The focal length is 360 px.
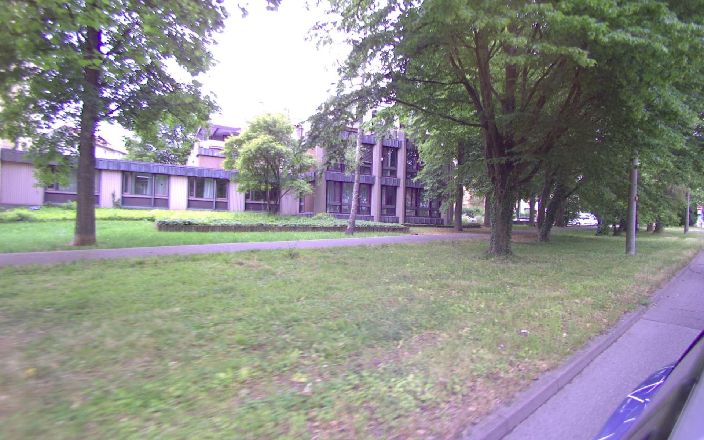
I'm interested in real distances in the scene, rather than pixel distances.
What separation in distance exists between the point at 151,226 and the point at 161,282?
50.7 ft

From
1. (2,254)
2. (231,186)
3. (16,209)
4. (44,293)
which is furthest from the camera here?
(231,186)

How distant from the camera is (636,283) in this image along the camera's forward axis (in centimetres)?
770

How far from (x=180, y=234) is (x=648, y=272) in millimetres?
17506

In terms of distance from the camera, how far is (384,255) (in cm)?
1256

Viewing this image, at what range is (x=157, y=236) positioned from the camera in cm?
1615

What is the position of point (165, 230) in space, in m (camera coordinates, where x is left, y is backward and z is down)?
(9.21, -18.42, 0.73)

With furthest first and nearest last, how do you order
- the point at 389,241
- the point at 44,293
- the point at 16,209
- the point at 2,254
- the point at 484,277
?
the point at 16,209 → the point at 389,241 → the point at 2,254 → the point at 484,277 → the point at 44,293

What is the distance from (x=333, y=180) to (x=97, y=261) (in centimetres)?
2033

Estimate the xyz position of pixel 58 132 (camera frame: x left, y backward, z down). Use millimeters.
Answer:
(10640, -13394, -2949)

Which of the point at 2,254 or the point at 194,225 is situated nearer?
the point at 2,254

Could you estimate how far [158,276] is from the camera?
303 inches

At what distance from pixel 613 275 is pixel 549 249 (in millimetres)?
7626

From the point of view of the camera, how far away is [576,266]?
1023cm

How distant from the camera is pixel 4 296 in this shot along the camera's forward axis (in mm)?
5938

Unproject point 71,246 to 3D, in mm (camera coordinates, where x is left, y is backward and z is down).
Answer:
(9443, -12452, 995)

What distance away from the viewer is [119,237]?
49.9 feet

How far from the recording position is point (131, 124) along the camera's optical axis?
48.4 ft

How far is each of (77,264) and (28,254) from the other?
9.72 feet

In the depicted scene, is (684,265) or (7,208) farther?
(7,208)

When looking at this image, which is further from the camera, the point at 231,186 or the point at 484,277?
the point at 231,186

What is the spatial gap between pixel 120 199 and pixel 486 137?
24734 millimetres

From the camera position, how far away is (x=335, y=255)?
469 inches
